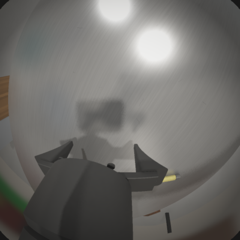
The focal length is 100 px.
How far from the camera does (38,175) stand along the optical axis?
224 millimetres

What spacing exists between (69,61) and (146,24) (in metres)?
0.096

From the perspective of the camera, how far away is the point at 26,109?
12.6cm

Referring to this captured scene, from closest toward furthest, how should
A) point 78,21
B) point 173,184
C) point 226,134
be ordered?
point 78,21, point 226,134, point 173,184

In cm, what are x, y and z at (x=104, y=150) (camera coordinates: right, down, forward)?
(-2.2, 4.3, 14.0)

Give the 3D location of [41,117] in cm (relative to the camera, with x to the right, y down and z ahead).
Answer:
(-12.5, -0.4, 12.9)

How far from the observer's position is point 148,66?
0.093 m

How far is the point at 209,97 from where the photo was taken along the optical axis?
9.5 cm

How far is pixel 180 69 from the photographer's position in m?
0.089

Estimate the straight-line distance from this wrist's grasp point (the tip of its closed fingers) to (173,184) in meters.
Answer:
0.187

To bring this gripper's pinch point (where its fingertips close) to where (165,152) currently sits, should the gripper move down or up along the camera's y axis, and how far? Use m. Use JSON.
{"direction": "down", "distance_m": 0.020}

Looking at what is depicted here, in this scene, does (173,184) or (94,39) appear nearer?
(94,39)

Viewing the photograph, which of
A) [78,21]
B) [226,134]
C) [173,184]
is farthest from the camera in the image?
[173,184]

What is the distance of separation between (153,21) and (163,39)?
0.025m

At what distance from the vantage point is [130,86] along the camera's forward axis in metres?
0.103

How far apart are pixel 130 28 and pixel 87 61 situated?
60 millimetres

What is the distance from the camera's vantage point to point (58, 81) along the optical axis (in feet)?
0.345

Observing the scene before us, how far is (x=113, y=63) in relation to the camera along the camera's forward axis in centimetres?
9.4

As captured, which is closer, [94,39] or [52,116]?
[94,39]

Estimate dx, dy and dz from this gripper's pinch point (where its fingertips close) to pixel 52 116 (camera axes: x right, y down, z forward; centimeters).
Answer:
(-7.8, -3.4, 1.4)

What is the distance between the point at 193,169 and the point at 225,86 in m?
0.162

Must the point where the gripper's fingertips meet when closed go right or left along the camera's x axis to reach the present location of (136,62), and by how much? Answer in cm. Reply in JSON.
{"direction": "right", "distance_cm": 3.8}

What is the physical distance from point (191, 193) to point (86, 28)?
2.527 m

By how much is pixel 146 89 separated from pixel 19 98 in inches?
8.47

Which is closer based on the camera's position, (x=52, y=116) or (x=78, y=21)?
(x=78, y=21)

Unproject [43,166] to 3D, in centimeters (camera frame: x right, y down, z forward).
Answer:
(-6.3, 3.9, 6.2)

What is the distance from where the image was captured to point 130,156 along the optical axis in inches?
5.52
